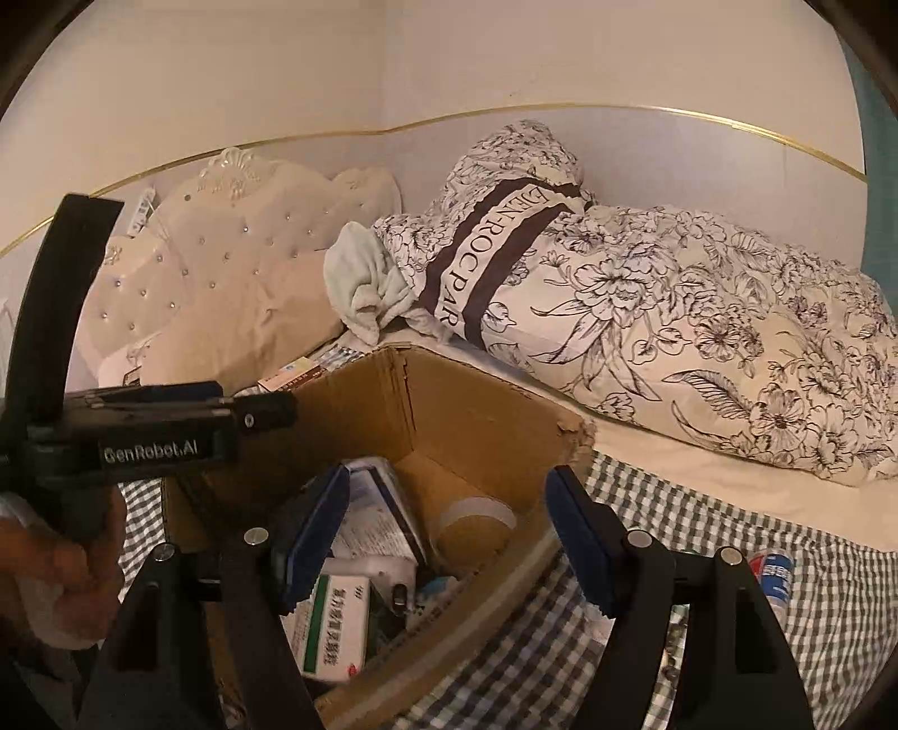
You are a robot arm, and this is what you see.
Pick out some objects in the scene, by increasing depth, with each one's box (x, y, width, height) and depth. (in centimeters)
1. white plastic device: [321, 555, 95, 58], 23.6 cm
2. clear tape roll: [430, 496, 87, 67], 31.6 cm
3. brown cardboard box: [164, 346, 428, 384], 35.2 cm
4. beige pillow: [140, 250, 202, 144], 54.9 cm
5. light green towel: [323, 222, 129, 124], 68.0 cm
6. tufted cream headboard: [76, 148, 325, 227], 105.4 cm

